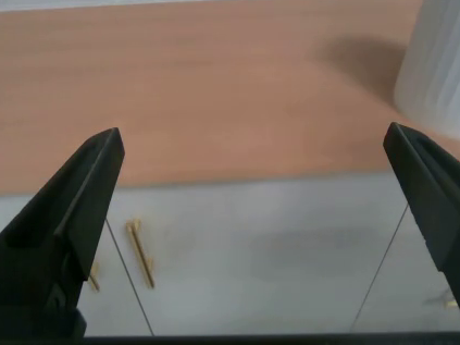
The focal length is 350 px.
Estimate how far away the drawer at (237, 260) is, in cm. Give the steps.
Physical size ≈ 38.8 cm
Endpoints: (127, 267), (384, 251)
Apparent size = √((384 − 127)² + (267 − 251)²) = 257 px
Distance from the camera = focal length × physical size / apparent size = 350 × 38.8 / 257 = 52.8 cm
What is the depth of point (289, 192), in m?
0.414
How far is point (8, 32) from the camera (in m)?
0.672
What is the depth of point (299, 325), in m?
0.718
